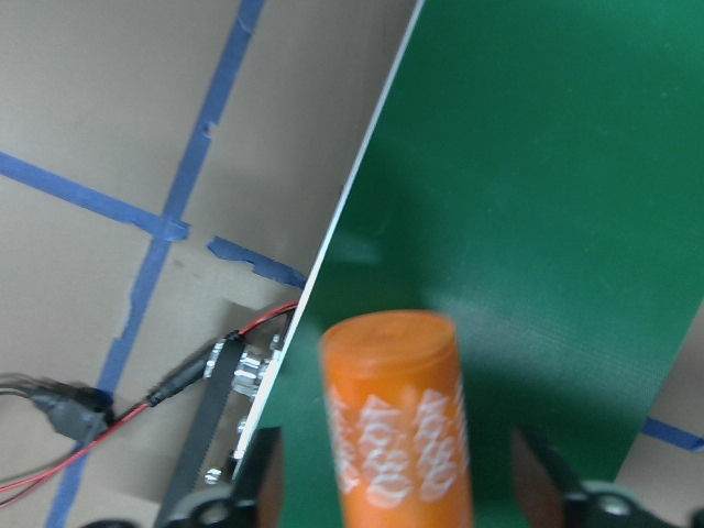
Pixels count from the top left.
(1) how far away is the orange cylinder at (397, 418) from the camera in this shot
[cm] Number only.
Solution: 16.0
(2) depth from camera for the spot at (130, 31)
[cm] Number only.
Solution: 26.4
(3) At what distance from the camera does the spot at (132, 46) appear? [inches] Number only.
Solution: 10.4
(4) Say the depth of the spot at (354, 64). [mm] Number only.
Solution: 274
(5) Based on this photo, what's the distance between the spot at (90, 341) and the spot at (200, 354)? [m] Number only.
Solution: 0.061
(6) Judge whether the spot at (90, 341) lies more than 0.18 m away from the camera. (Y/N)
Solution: Y.
